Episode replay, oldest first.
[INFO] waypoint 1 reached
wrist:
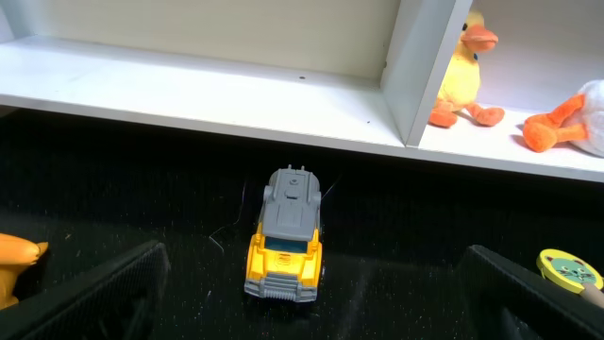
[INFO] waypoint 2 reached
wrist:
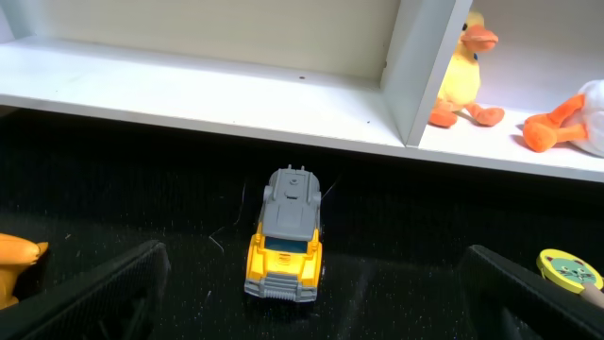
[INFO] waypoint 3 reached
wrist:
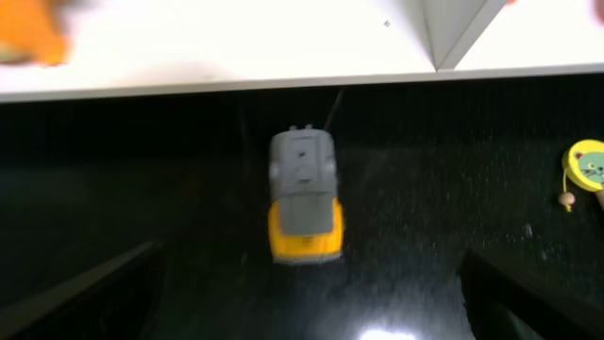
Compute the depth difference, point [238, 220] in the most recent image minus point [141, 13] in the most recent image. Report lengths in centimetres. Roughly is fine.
about 5 cm

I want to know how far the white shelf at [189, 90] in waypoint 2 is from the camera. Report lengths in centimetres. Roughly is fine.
about 35 cm

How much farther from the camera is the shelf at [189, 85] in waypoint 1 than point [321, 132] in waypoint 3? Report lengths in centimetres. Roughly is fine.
13 cm

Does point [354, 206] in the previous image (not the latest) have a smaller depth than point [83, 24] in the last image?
no

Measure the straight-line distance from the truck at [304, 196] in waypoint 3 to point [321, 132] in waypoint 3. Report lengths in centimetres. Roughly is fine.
about 5 cm

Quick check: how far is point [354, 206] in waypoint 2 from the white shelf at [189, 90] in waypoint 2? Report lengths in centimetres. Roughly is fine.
about 23 cm

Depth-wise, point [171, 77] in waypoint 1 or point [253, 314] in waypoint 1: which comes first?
point [253, 314] in waypoint 1

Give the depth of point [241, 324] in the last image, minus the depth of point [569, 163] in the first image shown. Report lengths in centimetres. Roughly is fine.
-4 cm

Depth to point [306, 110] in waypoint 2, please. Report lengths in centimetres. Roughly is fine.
about 34 cm

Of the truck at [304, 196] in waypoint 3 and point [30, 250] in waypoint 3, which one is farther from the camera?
point [30, 250] in waypoint 3

